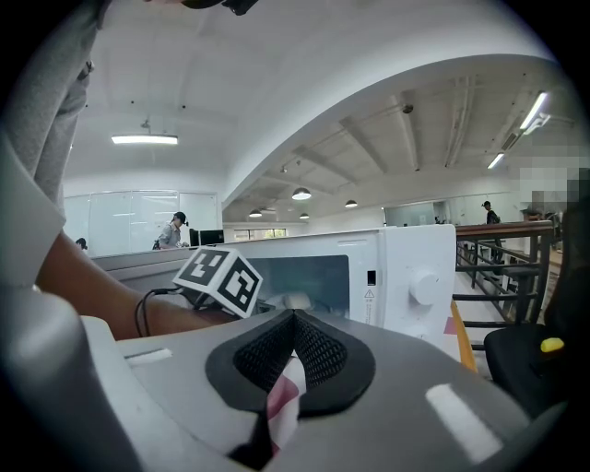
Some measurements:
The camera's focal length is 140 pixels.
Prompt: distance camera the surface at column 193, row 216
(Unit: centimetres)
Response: About 289.1 centimetres from the camera.

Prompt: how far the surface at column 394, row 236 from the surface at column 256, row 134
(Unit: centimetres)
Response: About 265.1 centimetres apart.

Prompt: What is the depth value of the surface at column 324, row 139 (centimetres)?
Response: Looks like 298.3 centimetres.

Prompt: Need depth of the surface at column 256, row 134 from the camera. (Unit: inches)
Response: I'd say 78.3 inches.

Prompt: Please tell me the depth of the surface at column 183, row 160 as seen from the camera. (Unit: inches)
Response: The depth is 102.1 inches.

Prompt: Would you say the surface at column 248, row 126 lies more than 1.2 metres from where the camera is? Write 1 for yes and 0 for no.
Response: 1

